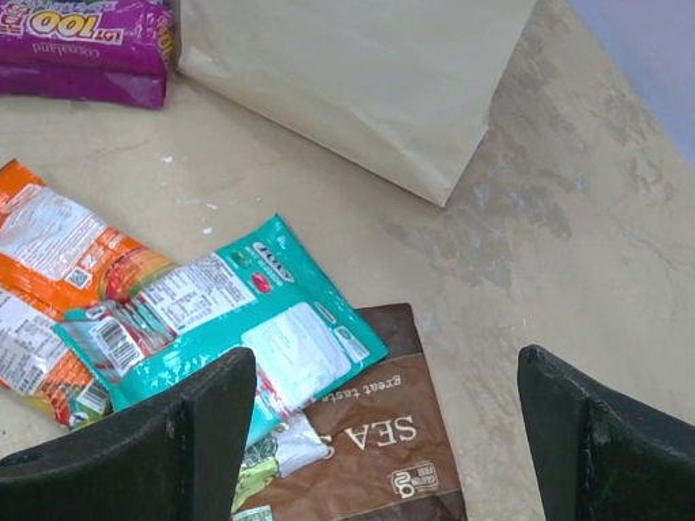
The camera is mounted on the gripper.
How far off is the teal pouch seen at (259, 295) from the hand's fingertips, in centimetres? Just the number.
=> 23.6
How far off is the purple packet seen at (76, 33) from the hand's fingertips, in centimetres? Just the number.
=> 38.9
